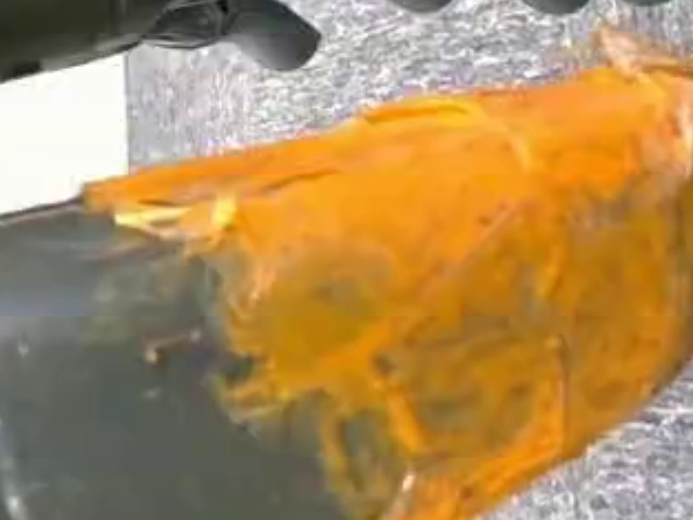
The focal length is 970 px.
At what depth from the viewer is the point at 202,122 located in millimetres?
1129

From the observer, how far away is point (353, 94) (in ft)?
2.962

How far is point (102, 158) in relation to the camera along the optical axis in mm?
1281

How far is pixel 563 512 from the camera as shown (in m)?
0.722
